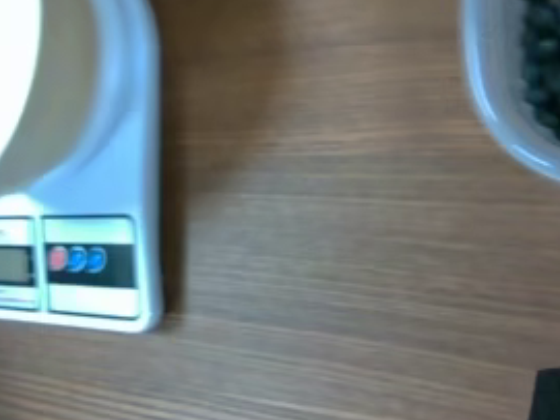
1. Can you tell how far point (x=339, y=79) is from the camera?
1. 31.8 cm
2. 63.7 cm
1
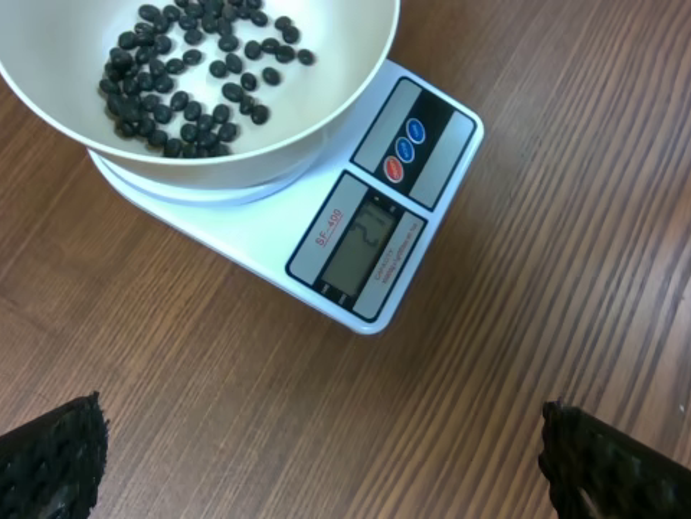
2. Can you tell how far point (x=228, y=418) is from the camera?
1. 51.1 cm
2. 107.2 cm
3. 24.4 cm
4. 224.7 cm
3
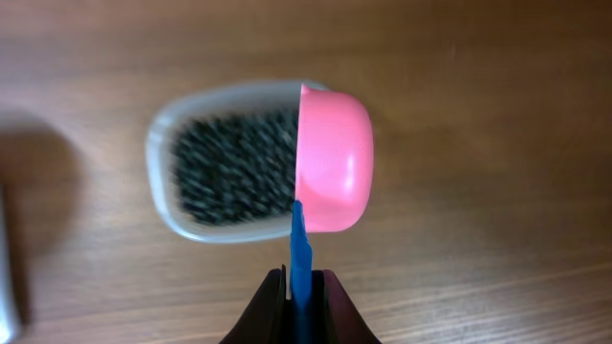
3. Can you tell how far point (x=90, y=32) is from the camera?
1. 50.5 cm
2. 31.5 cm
2
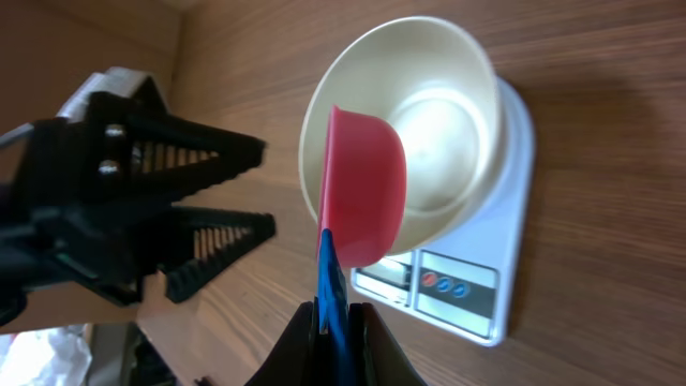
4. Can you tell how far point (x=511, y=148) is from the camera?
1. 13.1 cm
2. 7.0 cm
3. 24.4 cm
3
